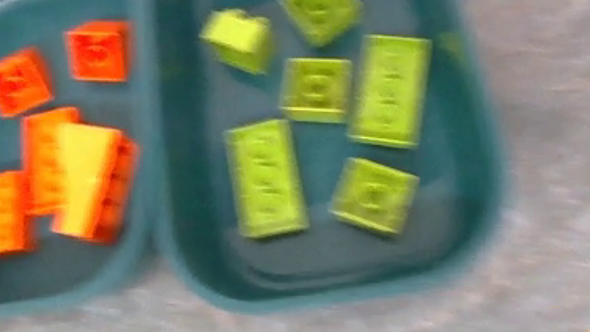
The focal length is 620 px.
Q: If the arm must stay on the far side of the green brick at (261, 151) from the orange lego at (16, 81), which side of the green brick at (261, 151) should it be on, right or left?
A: right
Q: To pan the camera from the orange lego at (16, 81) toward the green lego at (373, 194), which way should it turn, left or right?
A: right
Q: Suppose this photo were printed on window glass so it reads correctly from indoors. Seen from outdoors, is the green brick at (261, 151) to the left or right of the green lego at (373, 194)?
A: right
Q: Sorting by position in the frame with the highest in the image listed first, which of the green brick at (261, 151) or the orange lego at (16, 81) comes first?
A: the orange lego
